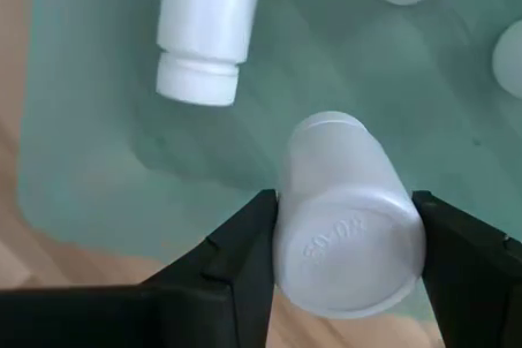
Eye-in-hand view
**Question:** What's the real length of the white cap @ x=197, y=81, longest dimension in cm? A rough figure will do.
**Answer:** 3 cm.

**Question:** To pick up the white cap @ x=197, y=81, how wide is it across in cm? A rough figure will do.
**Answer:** 2 cm.

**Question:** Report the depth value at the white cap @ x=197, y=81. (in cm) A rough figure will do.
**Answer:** 15 cm.

